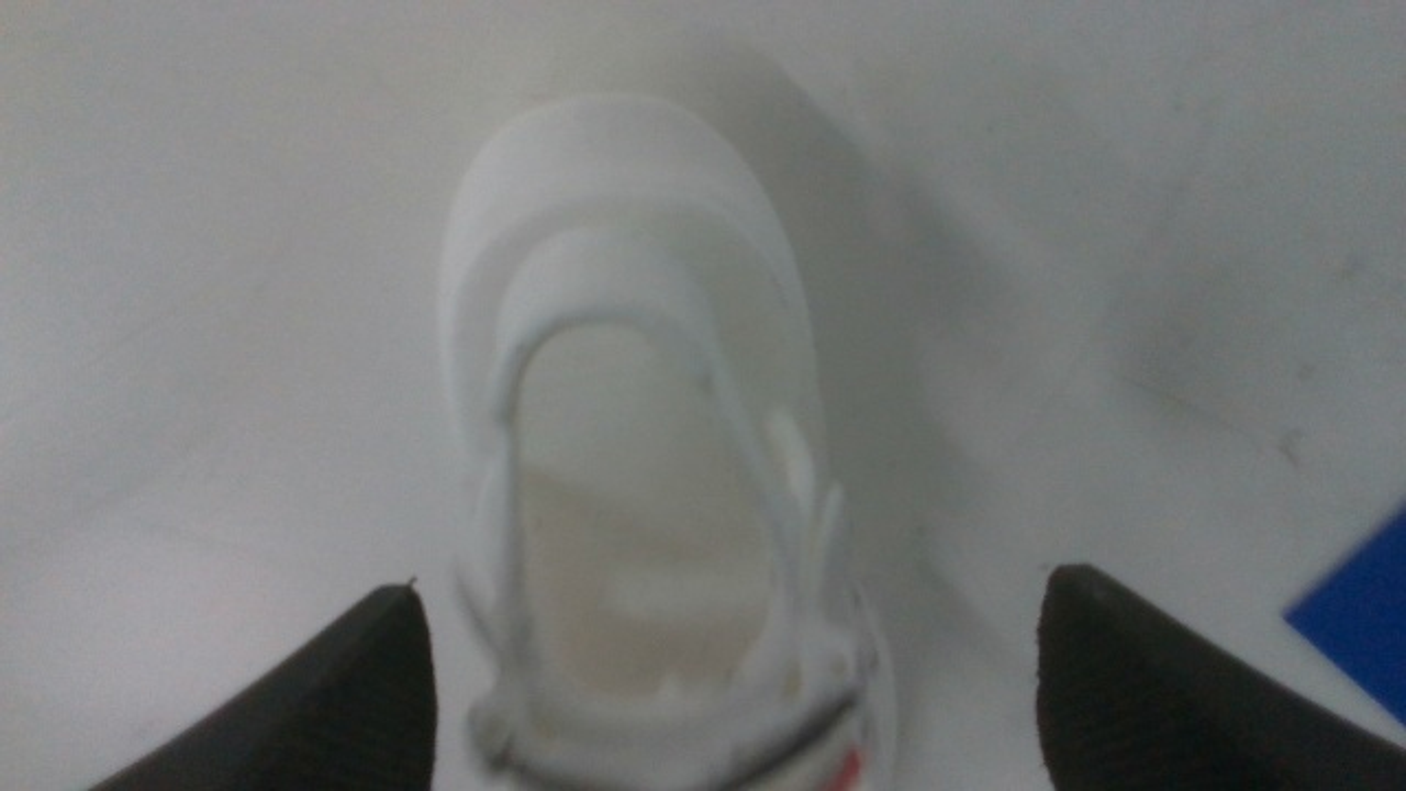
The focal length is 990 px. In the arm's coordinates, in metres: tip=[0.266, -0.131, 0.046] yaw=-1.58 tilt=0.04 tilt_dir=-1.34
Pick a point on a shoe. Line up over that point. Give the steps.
Shoe: pixel (638, 418)
Spot straight below the gripper: (727, 510)
Gap right in the image ≈ -0.012 m
Gap up in the image ≈ 0.016 m
Image right, in the arm's axes = (cos(yaw), sin(yaw)) = (cos(-1.58), sin(-1.58)) = (-0.009, -1.000)
Image up, in the arm's axes = (-sin(yaw), cos(yaw)) = (1.000, -0.009)
Move = gap right × image right + gap up × image up = -0.012 × (-0.009, -1.000) + 0.016 × (1.000, -0.009) = (0.016, 0.012) m
Target = tip + move = (0.266, -0.131) + (0.016, 0.012) = (0.282, -0.119) m
Length of the move = √(0.016² + 0.012²) = 0.02000 m
Already lined up (within 0.02 m)? 0.02000 ≥ 0.02, so no
